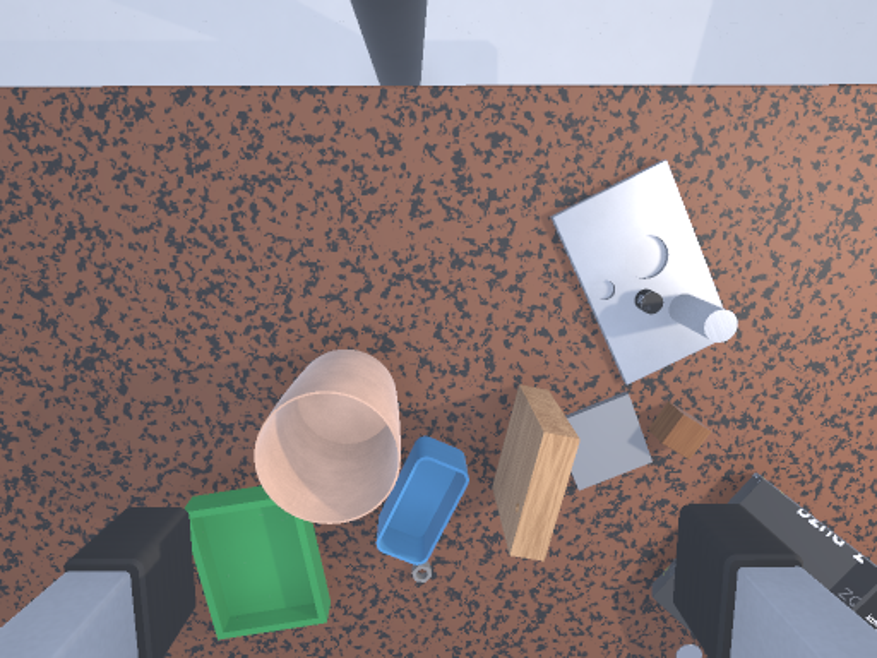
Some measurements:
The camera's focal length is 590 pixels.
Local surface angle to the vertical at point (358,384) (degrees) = 2 degrees
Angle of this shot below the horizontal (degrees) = 76 degrees
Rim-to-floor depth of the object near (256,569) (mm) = 20 millimetres
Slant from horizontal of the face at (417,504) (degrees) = 0 degrees
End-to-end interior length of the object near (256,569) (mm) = 114 millimetres
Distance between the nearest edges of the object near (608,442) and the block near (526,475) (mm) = 9 millimetres
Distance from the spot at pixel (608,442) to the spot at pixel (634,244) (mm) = 169 millimetres
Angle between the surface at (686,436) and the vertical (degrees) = 90 degrees
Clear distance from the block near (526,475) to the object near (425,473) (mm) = 30 millimetres
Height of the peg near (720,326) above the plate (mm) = 59 millimetres
